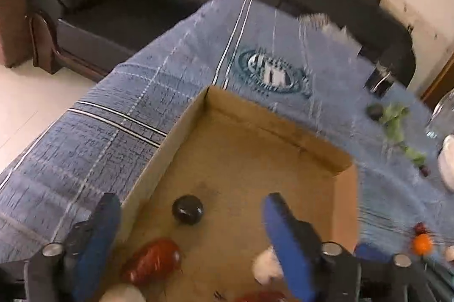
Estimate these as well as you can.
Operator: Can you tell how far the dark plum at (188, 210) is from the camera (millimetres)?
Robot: 203
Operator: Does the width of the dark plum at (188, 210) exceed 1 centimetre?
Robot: Yes
